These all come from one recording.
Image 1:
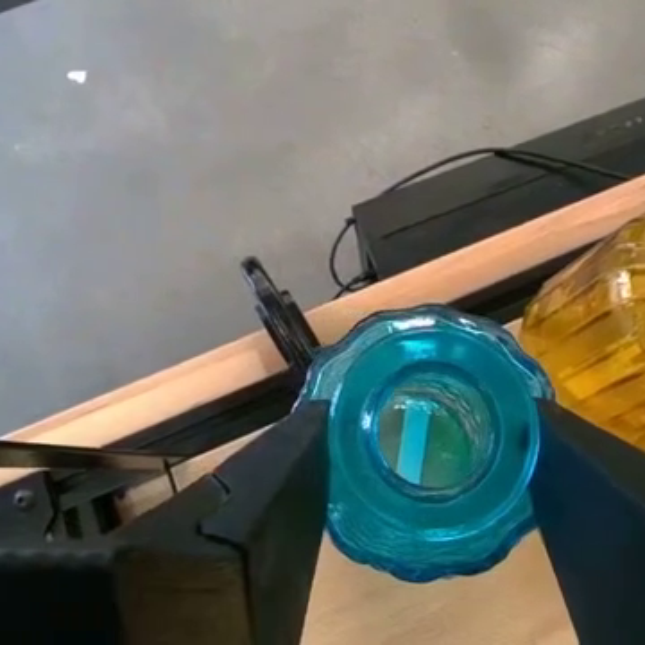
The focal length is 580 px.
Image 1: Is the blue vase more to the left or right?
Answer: right
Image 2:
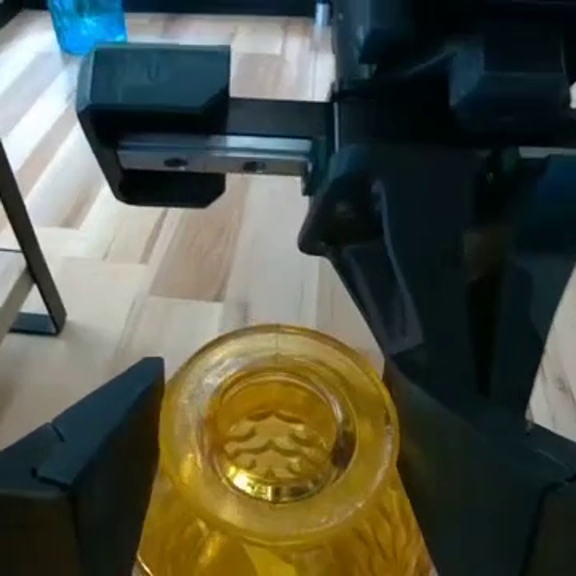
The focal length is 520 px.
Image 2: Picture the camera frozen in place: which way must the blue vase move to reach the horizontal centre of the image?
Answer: right
